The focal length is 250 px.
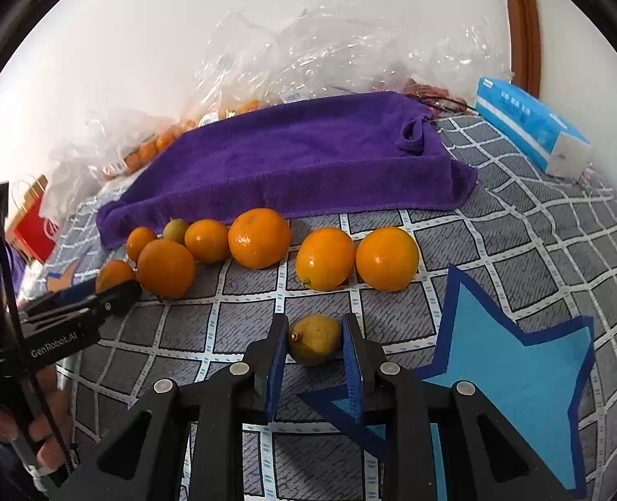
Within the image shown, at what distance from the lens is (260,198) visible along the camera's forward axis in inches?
7.09

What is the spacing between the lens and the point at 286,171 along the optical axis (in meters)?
0.17

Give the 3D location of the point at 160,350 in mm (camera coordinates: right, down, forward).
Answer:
(-94, 62, 130)

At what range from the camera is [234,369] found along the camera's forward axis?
0.243ft

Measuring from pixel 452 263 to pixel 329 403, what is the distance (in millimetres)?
103

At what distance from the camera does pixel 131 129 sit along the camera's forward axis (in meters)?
0.33

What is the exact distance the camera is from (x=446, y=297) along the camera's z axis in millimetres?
120

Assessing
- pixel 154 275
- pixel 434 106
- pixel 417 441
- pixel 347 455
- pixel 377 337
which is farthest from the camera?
pixel 434 106

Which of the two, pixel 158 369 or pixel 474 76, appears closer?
pixel 158 369

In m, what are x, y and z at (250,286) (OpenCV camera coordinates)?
(-0.036, 0.022, 0.155)

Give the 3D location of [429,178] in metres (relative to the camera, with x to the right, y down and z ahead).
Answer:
(0.081, -0.049, 0.152)

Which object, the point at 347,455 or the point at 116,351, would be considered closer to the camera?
the point at 347,455

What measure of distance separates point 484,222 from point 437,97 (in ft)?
0.85

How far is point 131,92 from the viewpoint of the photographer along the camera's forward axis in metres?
0.40

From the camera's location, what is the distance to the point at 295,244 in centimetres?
17.2

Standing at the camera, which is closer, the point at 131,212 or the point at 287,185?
the point at 287,185

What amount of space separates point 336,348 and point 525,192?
0.647 ft

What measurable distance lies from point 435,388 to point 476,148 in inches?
9.95

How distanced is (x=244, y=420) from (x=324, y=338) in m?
0.05

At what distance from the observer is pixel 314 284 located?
13.4 cm

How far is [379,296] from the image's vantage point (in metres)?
0.13

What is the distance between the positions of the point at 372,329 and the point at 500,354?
0.226 ft

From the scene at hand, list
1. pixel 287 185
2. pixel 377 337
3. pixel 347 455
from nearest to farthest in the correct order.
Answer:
pixel 347 455 < pixel 377 337 < pixel 287 185
